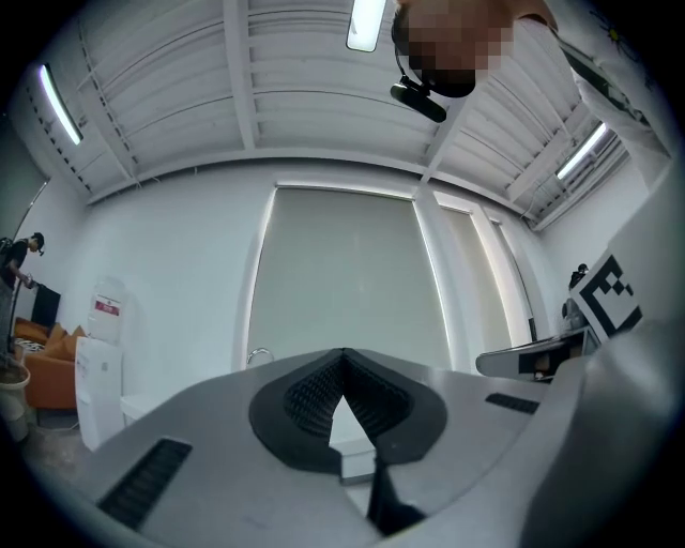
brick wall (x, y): Not in view.
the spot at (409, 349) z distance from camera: 1.087 meters.
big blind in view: Yes.
